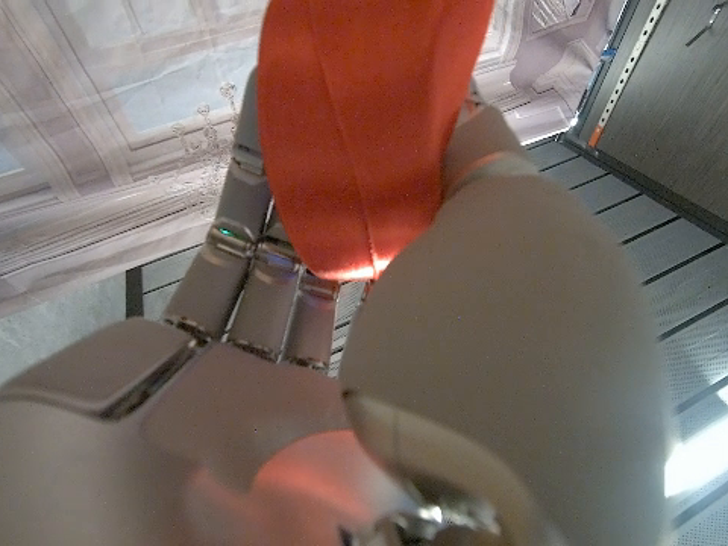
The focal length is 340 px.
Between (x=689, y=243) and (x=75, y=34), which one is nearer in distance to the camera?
(x=75, y=34)

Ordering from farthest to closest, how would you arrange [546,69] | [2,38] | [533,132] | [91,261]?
[533,132]
[546,69]
[91,261]
[2,38]

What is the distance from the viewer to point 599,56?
893 mm

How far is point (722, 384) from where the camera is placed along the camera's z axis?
50.23 inches

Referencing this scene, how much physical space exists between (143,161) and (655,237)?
2115 millimetres

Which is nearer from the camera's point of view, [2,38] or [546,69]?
[2,38]

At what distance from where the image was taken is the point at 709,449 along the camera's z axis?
1.143 m

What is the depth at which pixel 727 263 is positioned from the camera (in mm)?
1612

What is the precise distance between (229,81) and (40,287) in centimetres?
55.3

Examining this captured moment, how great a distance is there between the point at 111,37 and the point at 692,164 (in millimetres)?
2267

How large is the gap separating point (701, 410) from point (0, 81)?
1.943 metres

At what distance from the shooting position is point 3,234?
1.843ft

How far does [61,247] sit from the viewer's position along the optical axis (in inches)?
24.29

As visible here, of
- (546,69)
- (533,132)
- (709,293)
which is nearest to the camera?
(546,69)

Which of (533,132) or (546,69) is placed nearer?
(546,69)

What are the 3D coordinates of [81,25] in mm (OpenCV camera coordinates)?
(-400, -323, 455)

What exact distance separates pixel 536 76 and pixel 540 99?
0.214ft

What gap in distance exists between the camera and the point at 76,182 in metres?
0.565

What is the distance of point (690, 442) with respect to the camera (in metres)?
1.161

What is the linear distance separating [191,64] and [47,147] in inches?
10.61

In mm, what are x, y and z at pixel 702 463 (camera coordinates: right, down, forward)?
(1043, 547, 1120)

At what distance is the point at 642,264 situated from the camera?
1634 millimetres

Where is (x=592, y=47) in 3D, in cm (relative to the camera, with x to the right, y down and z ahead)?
(53.6, -49.2, 86.8)
